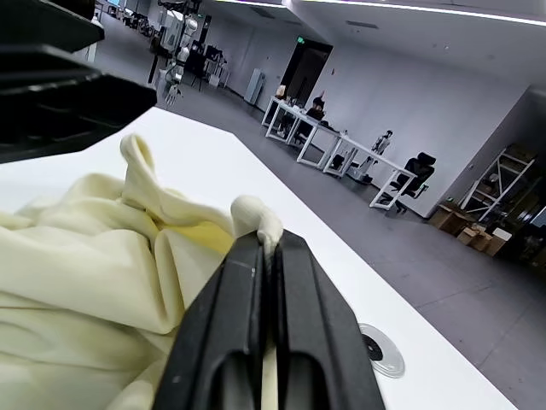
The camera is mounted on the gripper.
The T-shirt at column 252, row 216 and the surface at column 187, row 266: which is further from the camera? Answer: surface at column 187, row 266
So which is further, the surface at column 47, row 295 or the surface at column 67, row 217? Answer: surface at column 67, row 217
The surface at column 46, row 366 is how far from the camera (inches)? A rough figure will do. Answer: 5
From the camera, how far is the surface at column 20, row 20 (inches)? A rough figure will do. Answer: 5
